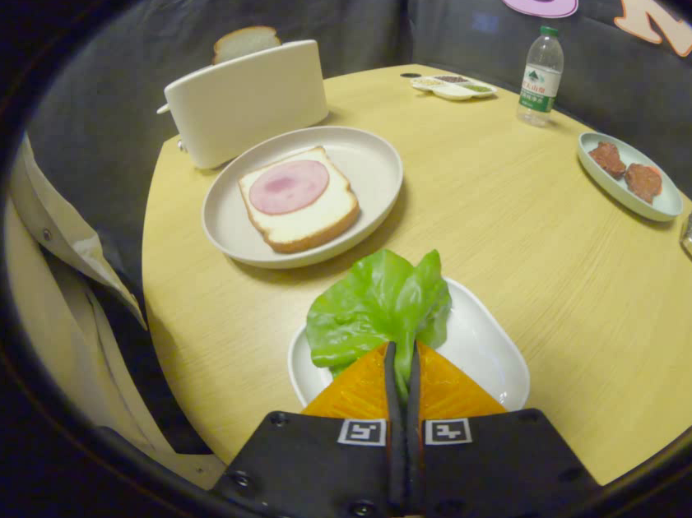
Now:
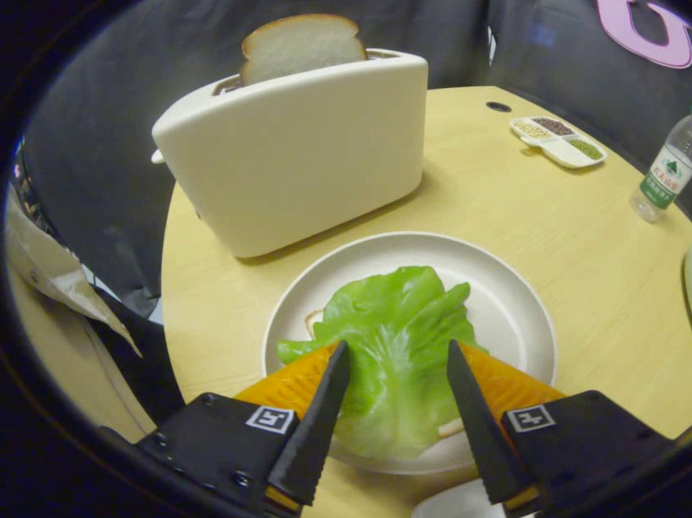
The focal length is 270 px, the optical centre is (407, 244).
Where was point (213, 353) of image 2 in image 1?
[181, 226]
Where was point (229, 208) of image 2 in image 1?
[206, 131]
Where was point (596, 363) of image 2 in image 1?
[467, 203]
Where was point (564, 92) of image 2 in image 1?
[474, 58]
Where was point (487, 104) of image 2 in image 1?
[401, 74]
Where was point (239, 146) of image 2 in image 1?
[215, 94]
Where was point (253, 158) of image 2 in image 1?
[222, 100]
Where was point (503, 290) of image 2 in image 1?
[367, 152]
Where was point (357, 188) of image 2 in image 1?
[281, 118]
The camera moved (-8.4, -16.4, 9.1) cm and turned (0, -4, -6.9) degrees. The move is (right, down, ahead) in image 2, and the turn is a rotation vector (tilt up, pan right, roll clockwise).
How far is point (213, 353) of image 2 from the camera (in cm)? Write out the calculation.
Match in image 1: (181, 226)
Lens distortion: too large to triangulate
Depth by eye: about 16.9 cm
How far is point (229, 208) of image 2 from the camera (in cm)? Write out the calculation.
Match in image 1: (206, 131)
Lens distortion: too large to triangulate
Depth by eye: about 16.9 cm
